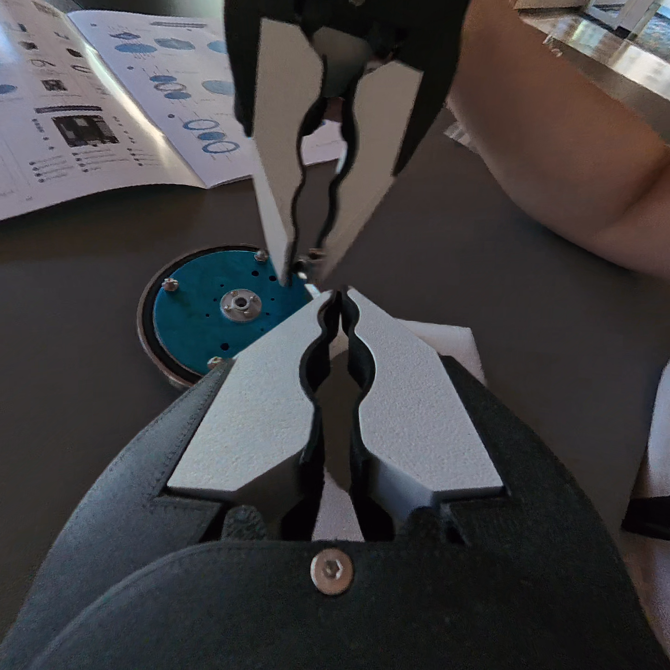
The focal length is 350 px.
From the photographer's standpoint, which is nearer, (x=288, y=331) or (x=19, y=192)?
(x=288, y=331)

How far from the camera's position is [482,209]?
13.06 inches

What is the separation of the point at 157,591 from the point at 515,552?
0.173 ft

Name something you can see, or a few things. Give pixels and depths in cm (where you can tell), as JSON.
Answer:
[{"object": "white foam square", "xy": [437, 339]}, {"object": "blue disc", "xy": [204, 312], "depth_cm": 17.6}, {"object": "open printed booklet", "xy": [57, 106], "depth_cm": 24.8}, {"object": "small metal standoff", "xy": [309, 260], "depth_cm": 16.1}, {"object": "metal hub", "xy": [240, 304], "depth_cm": 18.4}]

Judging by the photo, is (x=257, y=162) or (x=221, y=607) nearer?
(x=221, y=607)

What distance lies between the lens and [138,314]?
0.170 metres

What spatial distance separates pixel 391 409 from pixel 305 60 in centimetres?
13.5

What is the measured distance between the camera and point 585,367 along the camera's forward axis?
0.822 ft

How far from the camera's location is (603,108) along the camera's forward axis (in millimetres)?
239

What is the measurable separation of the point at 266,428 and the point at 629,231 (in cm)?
34.6

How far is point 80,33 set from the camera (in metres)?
0.334

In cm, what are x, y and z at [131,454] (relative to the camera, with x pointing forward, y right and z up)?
(7.3, -4.0, -2.4)

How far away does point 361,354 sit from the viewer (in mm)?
101

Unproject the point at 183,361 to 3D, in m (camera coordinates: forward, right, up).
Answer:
(0.161, -0.068, -0.011)

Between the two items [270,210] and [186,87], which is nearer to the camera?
[270,210]

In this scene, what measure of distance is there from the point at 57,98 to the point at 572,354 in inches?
16.30

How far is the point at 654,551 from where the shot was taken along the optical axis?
19.4cm

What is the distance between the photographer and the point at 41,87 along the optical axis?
0.834 ft
